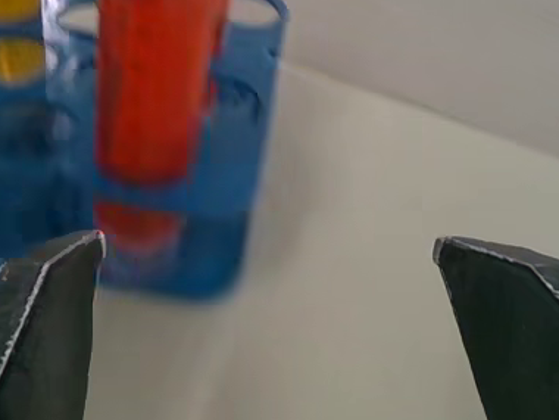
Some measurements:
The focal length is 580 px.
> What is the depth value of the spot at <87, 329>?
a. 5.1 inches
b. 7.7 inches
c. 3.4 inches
c
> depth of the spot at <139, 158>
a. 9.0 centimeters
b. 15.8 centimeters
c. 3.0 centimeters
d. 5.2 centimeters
b
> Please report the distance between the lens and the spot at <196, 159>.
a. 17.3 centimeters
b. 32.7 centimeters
a
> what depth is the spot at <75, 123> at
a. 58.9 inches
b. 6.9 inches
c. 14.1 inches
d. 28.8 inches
b
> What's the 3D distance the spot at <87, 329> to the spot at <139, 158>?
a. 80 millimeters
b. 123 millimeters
a
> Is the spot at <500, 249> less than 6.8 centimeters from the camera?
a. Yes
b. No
b
